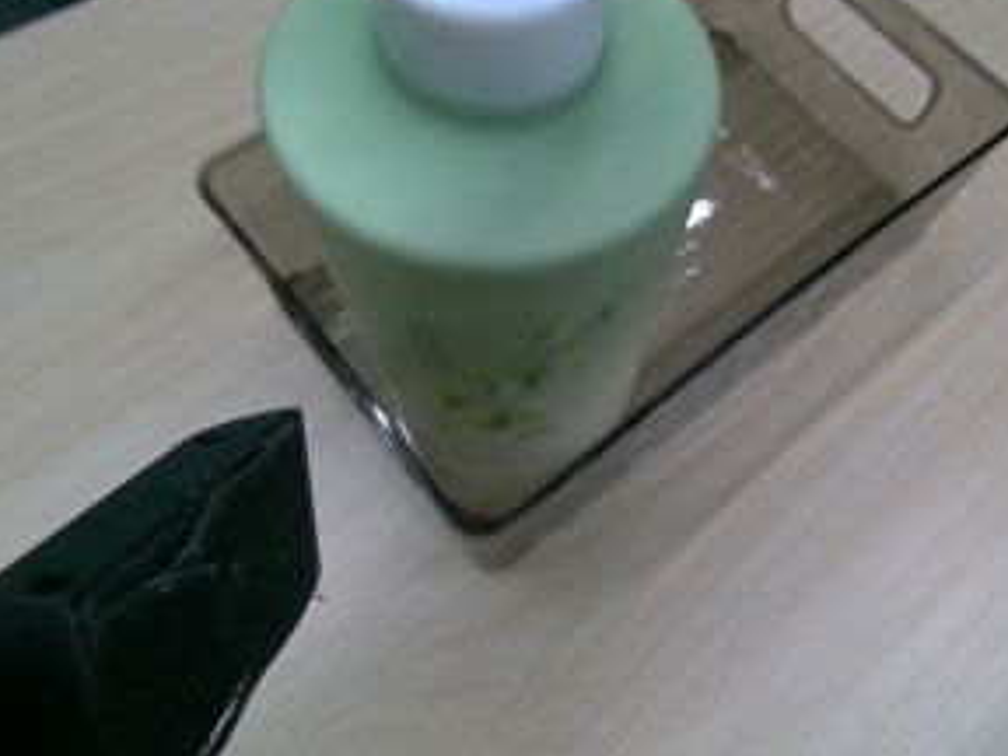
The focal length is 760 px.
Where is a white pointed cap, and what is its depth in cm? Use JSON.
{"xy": [488, 36], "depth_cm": 10.7}
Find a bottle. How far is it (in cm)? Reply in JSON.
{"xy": [488, 106], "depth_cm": 12.0}
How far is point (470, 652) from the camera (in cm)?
27.0
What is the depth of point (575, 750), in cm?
26.2
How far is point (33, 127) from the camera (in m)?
0.332
